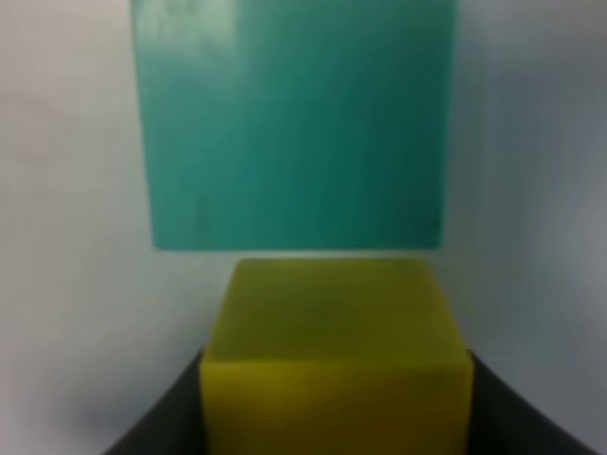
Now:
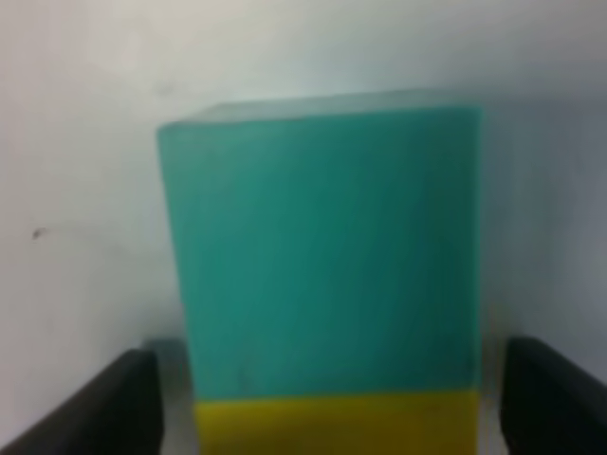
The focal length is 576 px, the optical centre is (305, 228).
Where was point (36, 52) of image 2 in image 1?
out of view
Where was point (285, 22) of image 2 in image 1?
out of view
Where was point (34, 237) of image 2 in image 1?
out of view
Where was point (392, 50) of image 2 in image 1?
out of view
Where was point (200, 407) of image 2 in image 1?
moved
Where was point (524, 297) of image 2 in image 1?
[493, 197]
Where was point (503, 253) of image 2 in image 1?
[475, 149]
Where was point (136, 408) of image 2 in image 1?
on the gripper
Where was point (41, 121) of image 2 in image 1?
out of view
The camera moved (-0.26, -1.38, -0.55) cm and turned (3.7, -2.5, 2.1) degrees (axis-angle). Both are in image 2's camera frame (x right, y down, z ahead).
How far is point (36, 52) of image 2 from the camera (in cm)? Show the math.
In image 1: out of view, so can't triangulate
Depth by eye ~ 10.1 cm
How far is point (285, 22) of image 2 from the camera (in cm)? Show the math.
In image 1: out of view, so can't triangulate
Depth by eye ~ 9.9 cm
